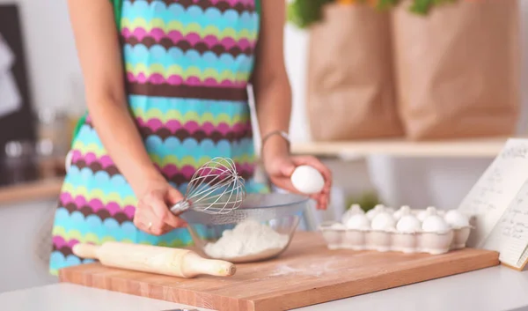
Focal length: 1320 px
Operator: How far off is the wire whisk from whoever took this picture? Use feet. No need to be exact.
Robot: 7 feet
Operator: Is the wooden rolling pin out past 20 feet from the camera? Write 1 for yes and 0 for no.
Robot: 0
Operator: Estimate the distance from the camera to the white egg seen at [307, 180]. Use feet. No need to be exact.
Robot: 7 feet
